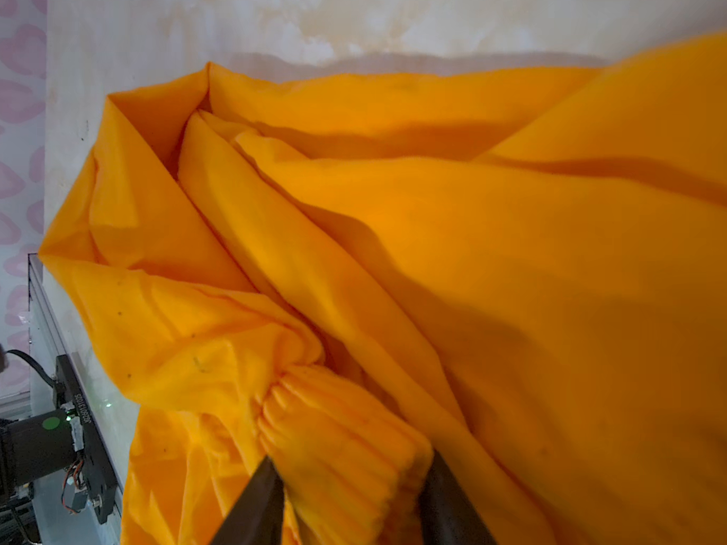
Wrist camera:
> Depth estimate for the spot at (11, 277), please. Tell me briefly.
54.7 centimeters from the camera.
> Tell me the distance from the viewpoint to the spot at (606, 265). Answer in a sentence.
The spot at (606, 265) sits about 7.8 centimeters away.
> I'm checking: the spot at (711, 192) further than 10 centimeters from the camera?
Nope.
